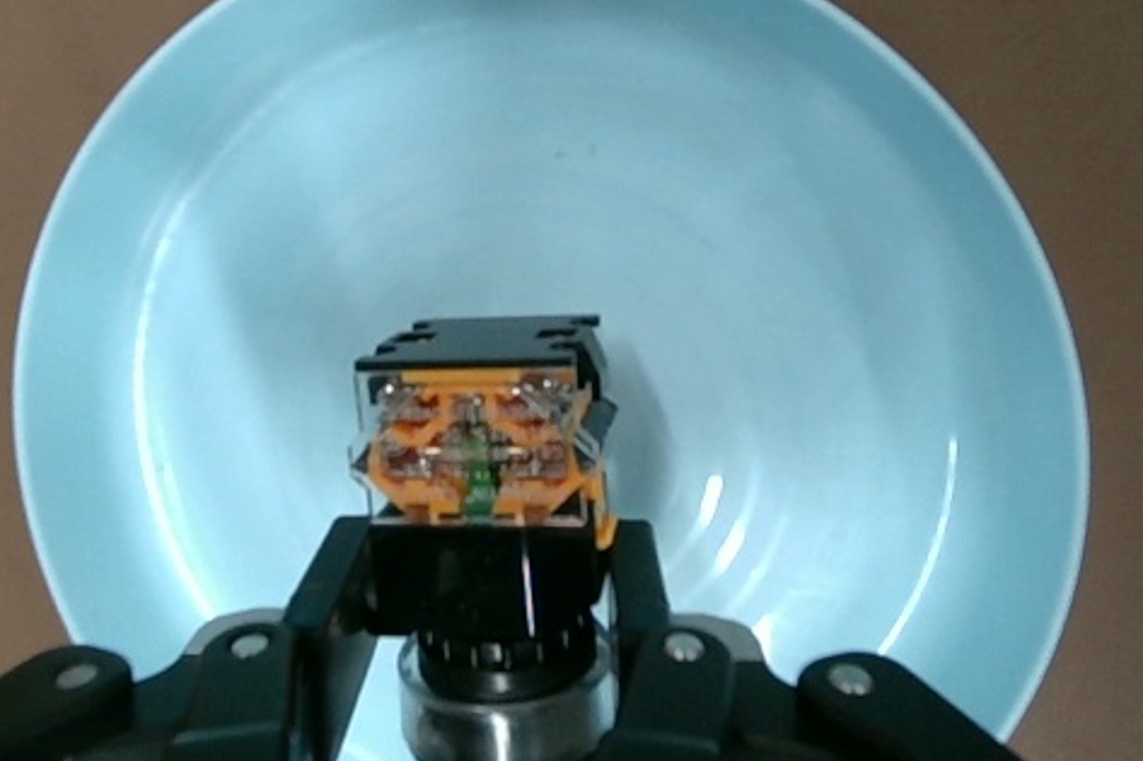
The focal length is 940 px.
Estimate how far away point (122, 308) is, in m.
0.177
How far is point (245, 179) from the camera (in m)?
0.173
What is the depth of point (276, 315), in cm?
17.8
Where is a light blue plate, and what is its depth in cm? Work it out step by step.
Location: (501, 112)
Edges: (33, 269), (1072, 345)
Apparent size = √((1072 - 33)² + (345 - 269)²) = 1042 px
Real size ≈ 17.6 cm
Depth = focal length × real size / apparent size = 940 × 17.6 / 1042 = 15.9 cm
